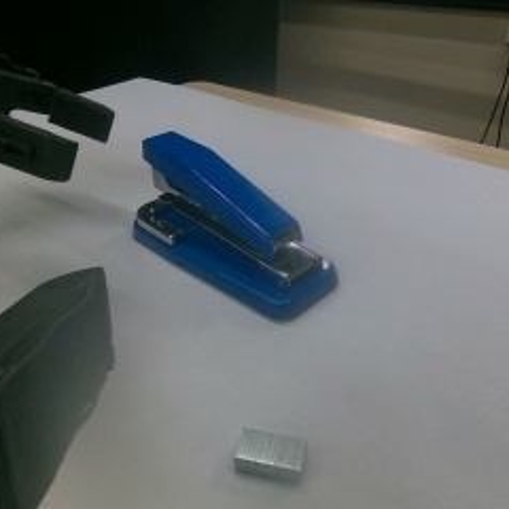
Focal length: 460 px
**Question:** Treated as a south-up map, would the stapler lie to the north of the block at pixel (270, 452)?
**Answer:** no

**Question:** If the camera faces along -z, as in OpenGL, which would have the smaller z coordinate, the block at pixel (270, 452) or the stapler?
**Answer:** the stapler

